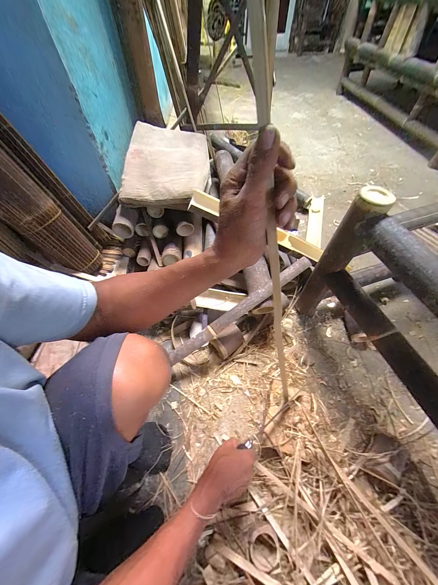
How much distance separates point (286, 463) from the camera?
0.527m

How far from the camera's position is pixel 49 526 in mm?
196

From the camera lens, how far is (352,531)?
45.0 cm

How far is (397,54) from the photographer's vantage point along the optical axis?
1.384m

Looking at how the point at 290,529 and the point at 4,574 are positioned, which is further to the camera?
the point at 290,529

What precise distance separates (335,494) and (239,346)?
1.329 feet

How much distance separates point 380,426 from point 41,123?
1.308 metres

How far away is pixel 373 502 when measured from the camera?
47.5cm

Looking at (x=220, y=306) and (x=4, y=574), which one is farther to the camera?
(x=220, y=306)

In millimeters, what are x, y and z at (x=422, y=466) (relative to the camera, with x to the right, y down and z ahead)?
(511, 435, 528)

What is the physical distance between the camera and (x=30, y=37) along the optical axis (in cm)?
51.3

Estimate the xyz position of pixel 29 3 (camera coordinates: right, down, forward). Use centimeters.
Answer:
(-44.9, -68.7, 50.0)

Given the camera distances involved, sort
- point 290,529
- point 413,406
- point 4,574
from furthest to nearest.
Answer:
point 413,406
point 290,529
point 4,574

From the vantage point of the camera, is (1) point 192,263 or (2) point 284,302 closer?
(1) point 192,263

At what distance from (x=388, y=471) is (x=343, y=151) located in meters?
1.782

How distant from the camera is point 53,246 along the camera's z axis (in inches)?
25.75

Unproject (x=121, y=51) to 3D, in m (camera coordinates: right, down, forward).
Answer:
(-0.320, -0.787, 0.687)

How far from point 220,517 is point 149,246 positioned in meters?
0.834

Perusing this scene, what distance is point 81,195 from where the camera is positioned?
0.788 m

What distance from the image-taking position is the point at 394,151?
4.638 feet

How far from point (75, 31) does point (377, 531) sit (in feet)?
4.797

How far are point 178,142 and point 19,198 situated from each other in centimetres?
55.1

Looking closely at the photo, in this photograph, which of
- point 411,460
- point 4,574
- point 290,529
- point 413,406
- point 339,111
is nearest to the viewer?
point 4,574
